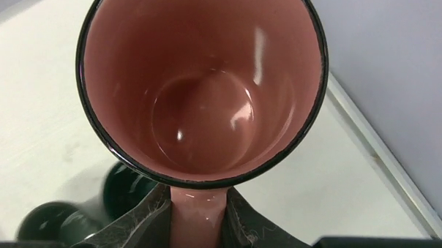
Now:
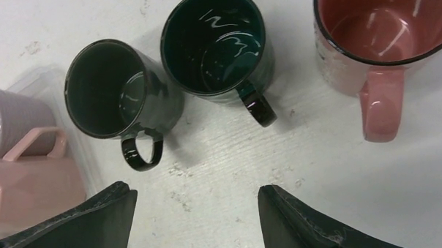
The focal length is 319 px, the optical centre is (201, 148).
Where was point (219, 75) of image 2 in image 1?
hidden
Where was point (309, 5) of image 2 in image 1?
hidden
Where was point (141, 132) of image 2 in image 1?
out of view
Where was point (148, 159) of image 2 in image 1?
out of view
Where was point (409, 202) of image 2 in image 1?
out of view
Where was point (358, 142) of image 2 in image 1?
hidden
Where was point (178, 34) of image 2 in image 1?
[112, 186]
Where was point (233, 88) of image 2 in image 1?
hidden
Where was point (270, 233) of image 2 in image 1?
on the gripper
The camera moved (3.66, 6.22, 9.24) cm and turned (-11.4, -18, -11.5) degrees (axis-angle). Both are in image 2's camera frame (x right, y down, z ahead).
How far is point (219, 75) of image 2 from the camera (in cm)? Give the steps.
Match in image 1: hidden, so can't triangulate
Depth ≈ 33.1 cm
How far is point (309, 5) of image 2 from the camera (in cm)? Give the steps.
Match in image 1: hidden, so can't triangulate
Depth ≈ 30.8 cm
